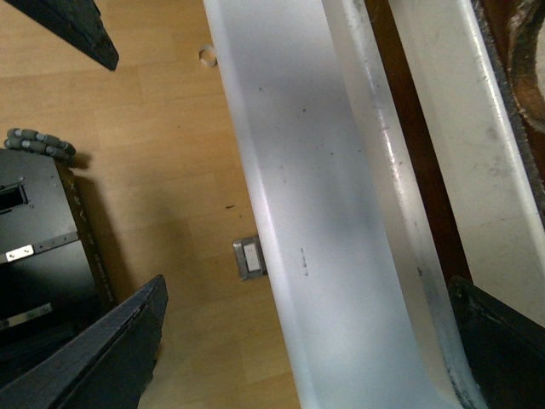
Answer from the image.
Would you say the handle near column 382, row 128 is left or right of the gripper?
Right.
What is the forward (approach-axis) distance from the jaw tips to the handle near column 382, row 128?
0.023 m.
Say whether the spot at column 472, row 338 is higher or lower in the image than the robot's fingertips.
Lower.
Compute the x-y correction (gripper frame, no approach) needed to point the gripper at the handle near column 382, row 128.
0.025 m right / 0.040 m up.
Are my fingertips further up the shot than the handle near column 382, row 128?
No.
